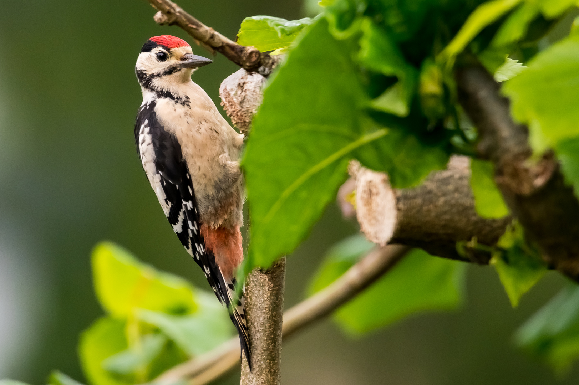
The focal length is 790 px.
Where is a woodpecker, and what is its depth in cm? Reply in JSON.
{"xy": [193, 165], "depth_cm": 50.3}
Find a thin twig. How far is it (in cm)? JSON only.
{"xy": [291, 316], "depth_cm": 47.4}
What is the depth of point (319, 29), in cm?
24.9
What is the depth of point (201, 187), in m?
0.503
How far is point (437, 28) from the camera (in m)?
0.250
